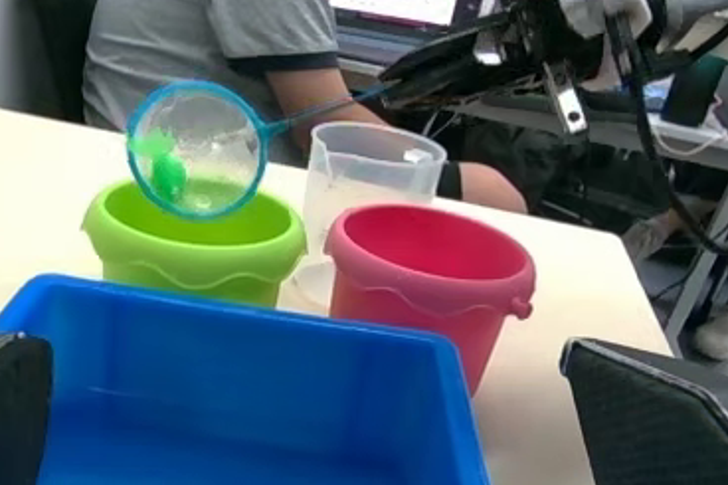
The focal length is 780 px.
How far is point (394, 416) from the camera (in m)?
0.349
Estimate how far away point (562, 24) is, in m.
0.369
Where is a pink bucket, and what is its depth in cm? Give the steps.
Pixel: (388, 280)
Opposite edges: (332, 227), (504, 322)
Size in pixels = sqrt((504 - 332)^2 + (322 - 227)^2) = 196 px
Actual size: about 9.8 cm
Distance = focal length * actual size / size in pixels = 780 * 9.8 / 196 = 39.0 cm
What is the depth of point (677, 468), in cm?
7.5
